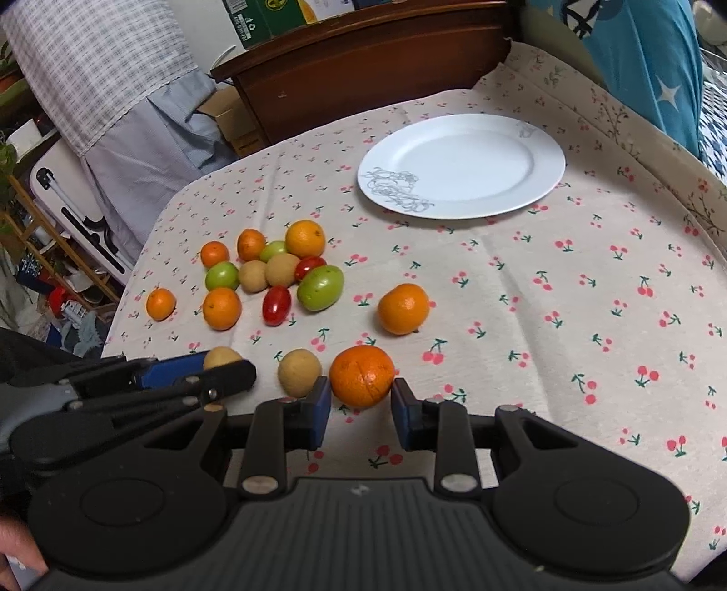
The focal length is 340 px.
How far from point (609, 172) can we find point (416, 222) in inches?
7.62

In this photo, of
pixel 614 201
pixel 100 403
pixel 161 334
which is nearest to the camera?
pixel 100 403

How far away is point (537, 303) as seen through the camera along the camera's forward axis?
0.617ft

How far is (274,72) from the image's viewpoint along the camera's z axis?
1.420 ft

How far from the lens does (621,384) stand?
0.138 meters

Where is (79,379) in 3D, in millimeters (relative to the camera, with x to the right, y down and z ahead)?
(-154, 41, 135)

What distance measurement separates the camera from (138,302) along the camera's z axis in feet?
1.116

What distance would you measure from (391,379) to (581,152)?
0.301 metres

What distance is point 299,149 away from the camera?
0.437 metres

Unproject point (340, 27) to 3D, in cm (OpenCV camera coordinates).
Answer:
(-2.7, -39.1, 35.8)

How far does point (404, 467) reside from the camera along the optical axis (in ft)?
0.515

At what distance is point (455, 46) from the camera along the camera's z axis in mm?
373

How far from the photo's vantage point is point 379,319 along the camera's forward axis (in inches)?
8.73

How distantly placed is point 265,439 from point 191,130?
74.6 cm

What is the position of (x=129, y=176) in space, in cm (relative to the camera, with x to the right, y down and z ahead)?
(-52.2, -29.3, 59.9)

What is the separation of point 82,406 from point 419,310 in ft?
0.600

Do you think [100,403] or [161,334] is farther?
[161,334]

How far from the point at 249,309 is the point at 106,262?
82.0 cm

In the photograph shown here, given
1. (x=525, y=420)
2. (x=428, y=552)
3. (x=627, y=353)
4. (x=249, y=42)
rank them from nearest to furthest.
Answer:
(x=428, y=552) < (x=525, y=420) < (x=627, y=353) < (x=249, y=42)

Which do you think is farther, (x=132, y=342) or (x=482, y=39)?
(x=482, y=39)

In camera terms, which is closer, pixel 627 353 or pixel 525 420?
pixel 525 420

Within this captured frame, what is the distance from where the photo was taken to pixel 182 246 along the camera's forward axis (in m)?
0.383

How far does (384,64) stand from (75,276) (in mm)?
1100
